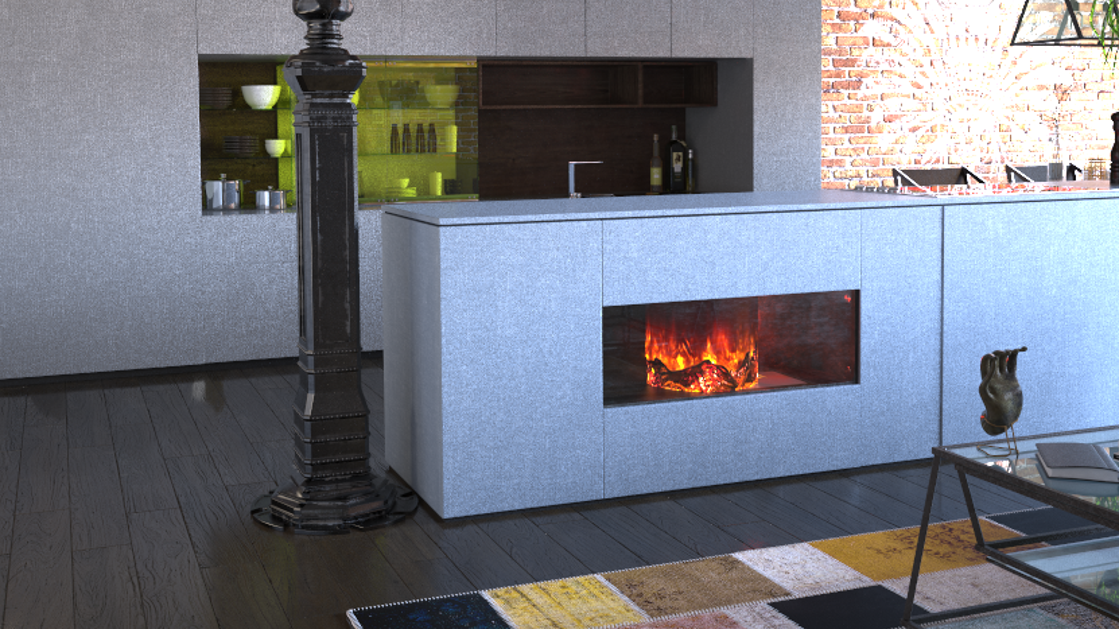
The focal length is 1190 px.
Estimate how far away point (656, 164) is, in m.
6.612
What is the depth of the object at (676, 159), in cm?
667.8
